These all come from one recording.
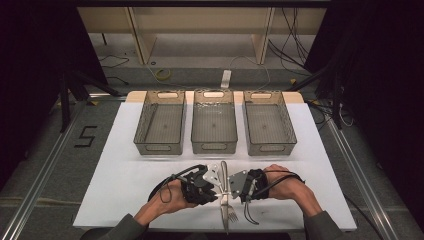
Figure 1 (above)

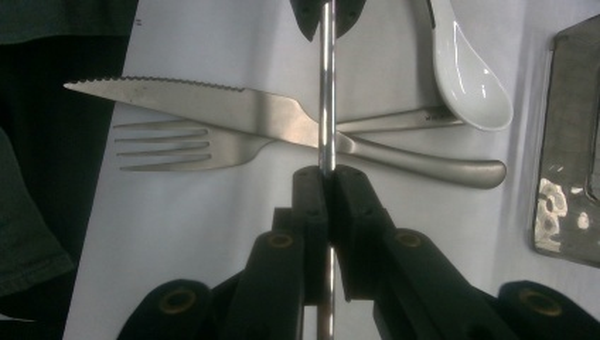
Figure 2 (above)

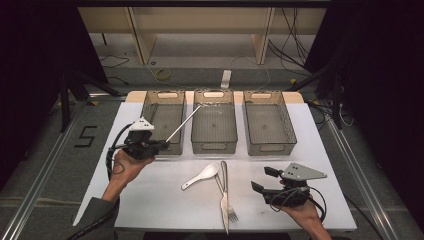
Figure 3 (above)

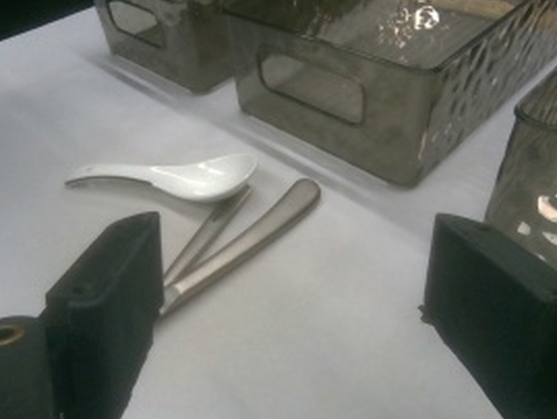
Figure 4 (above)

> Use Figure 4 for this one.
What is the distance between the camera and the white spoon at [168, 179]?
11 inches
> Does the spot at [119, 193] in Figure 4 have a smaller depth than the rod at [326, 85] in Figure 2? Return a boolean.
false
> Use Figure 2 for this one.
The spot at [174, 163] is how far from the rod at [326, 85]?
3 inches
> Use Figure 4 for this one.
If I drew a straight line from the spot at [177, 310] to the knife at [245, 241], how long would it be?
2 inches
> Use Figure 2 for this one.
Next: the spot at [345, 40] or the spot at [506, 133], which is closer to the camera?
the spot at [345, 40]
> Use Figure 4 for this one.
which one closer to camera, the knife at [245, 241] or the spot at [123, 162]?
the knife at [245, 241]
